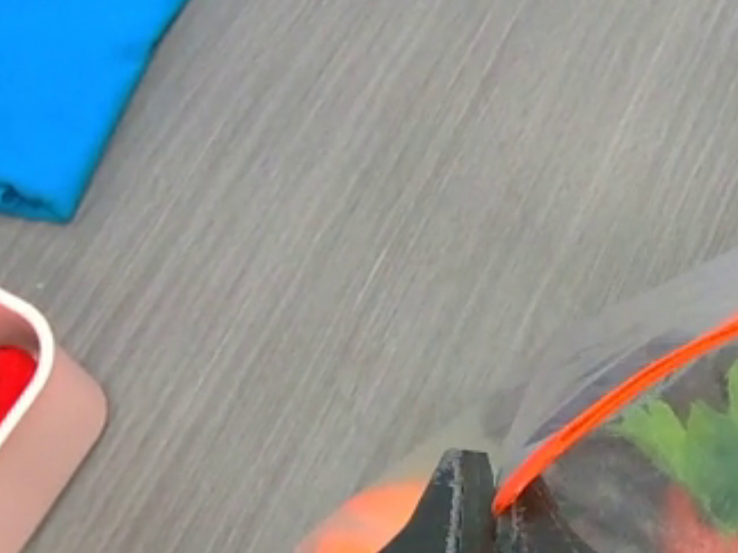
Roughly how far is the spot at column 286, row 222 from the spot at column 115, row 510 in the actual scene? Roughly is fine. 7in.
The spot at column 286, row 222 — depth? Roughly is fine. 19in.
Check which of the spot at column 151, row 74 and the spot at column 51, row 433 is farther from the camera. The spot at column 151, row 74.
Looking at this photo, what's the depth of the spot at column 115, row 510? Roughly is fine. 17in.
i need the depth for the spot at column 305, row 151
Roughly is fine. 20in.
